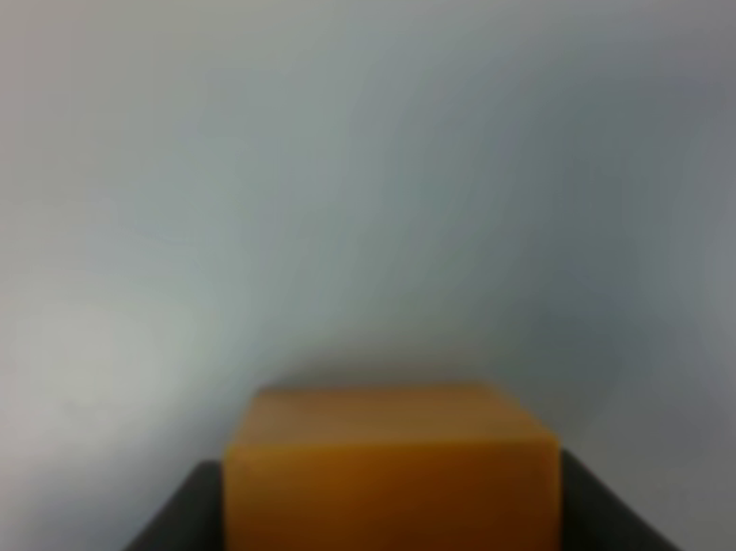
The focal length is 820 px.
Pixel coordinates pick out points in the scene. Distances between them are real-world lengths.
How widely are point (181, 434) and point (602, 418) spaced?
6.9 centimetres

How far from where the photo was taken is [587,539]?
0.10 metres

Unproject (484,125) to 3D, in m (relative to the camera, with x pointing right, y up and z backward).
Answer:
(0.019, 0.024, -0.134)

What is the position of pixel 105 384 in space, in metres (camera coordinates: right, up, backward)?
(-0.042, -0.018, -0.130)

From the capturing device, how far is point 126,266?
0.426ft

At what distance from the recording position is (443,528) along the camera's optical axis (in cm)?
10.1

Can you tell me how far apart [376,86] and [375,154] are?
0.035ft

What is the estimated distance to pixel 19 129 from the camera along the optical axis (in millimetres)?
128

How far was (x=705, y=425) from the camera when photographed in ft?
0.45

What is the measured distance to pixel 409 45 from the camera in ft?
0.43

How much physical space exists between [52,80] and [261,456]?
2.79 inches

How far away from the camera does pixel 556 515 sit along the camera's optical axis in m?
0.10

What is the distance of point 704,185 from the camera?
137mm

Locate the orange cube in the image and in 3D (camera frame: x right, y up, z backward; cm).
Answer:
(390,500), at (0.3, -2.7, -10.0)
